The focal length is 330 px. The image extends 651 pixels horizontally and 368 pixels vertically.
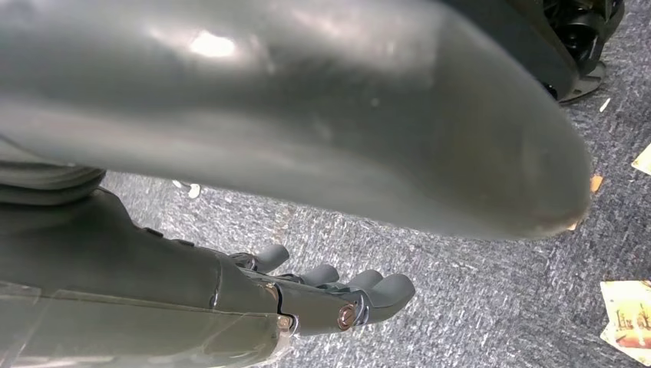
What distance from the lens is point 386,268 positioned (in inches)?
26.22

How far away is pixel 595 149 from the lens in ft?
1.698

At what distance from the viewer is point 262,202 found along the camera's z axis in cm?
91.4

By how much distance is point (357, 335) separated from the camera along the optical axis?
2.186 ft
